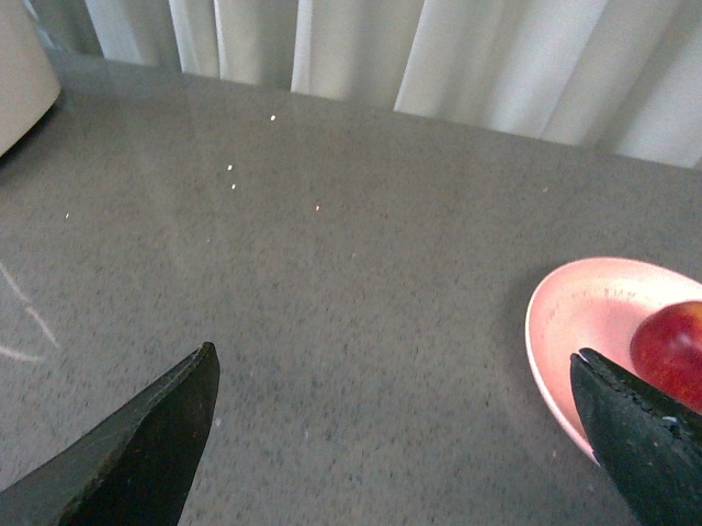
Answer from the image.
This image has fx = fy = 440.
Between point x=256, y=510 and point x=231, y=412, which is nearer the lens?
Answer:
Point x=256, y=510
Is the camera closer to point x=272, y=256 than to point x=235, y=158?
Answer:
Yes
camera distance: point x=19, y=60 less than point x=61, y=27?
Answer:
Yes
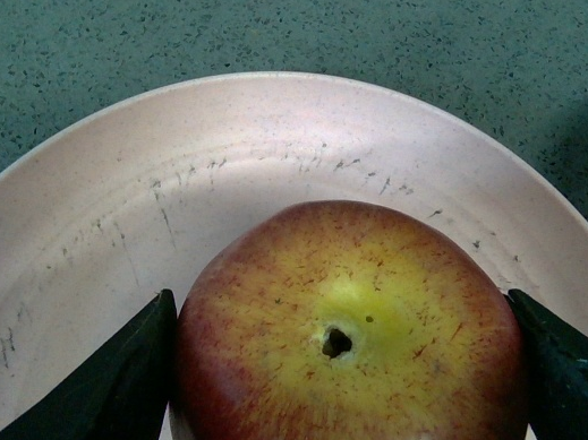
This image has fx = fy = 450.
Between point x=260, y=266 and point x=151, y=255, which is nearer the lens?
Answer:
Point x=260, y=266
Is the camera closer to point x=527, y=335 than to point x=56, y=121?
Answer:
Yes
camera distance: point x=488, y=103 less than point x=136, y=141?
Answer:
No
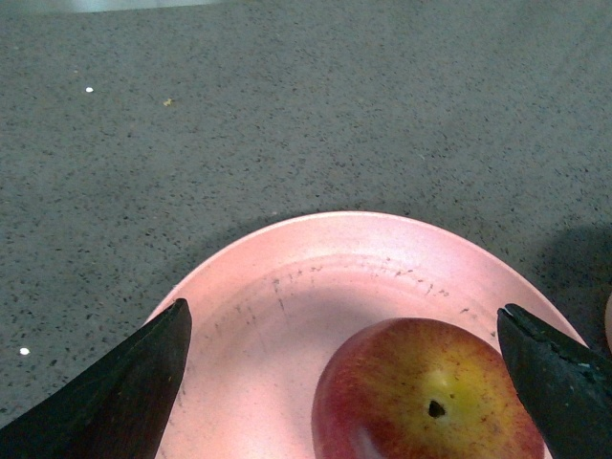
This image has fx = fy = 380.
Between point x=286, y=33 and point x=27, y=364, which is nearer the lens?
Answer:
Point x=27, y=364
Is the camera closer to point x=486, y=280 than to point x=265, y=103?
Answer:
Yes
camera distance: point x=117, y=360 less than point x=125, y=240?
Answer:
Yes
